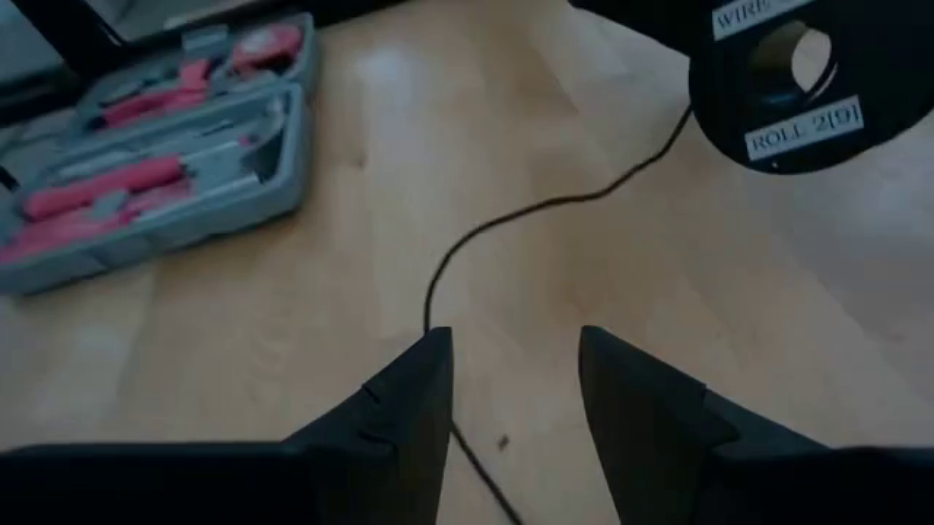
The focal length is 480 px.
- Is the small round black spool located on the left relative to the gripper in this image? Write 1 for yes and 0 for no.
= 0
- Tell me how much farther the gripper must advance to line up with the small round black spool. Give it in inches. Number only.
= 2.6
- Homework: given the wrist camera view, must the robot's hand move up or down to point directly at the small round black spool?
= up
